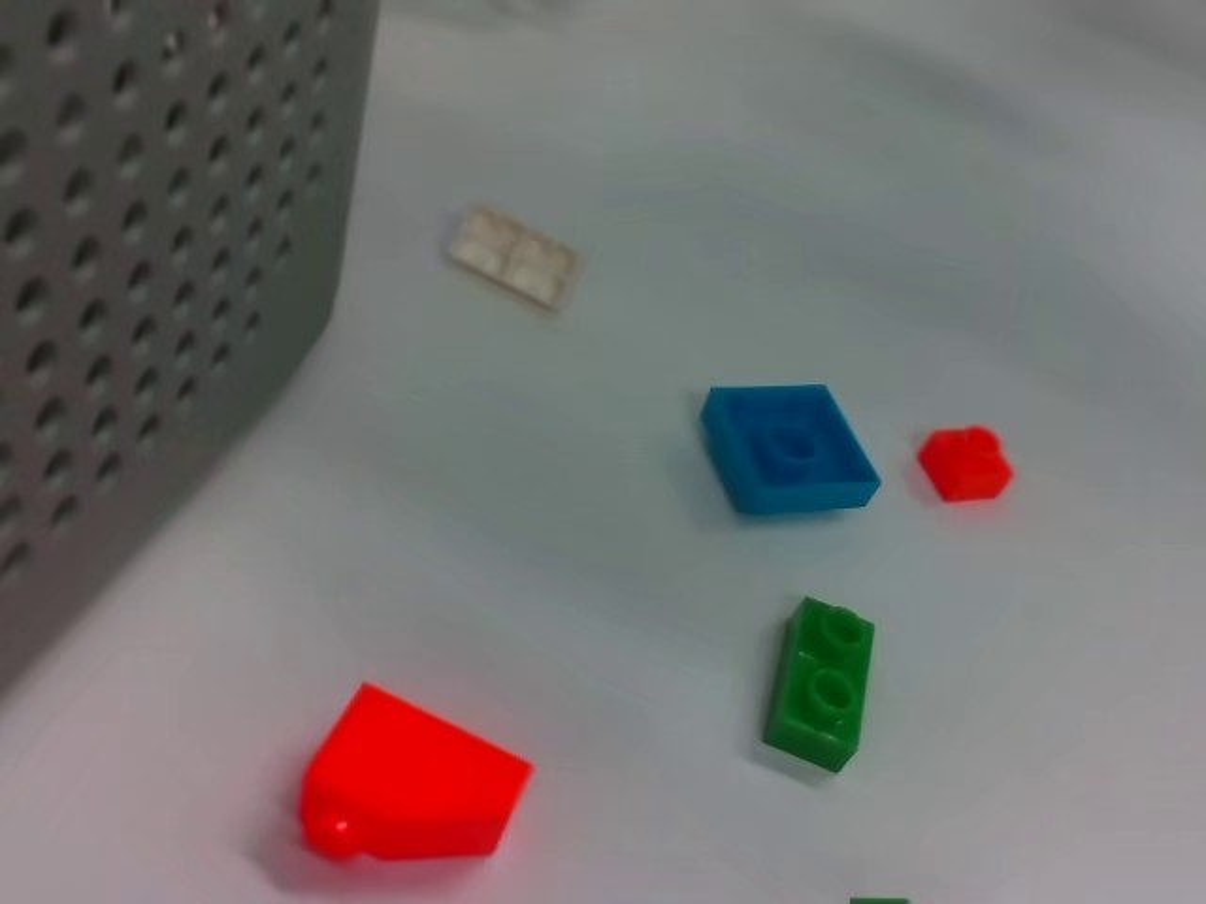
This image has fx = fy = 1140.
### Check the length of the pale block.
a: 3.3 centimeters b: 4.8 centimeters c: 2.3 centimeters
a

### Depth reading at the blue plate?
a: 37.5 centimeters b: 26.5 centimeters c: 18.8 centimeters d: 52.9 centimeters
b

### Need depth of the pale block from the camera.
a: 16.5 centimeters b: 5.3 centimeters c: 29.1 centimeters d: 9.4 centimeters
c

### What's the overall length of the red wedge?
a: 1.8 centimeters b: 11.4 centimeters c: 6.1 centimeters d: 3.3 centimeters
d

